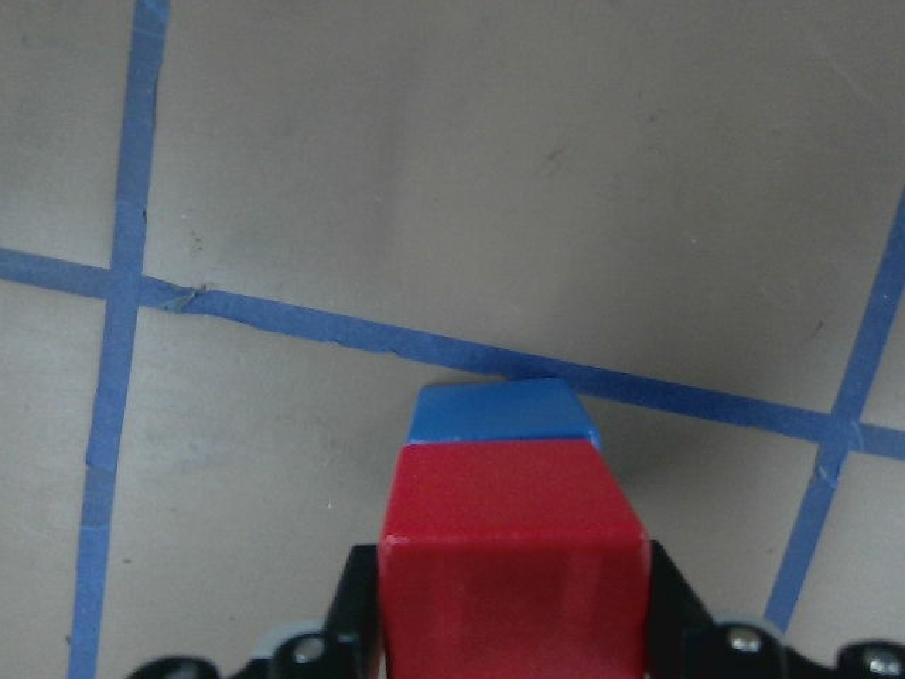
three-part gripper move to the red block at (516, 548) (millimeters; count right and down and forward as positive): 0, -22, -32
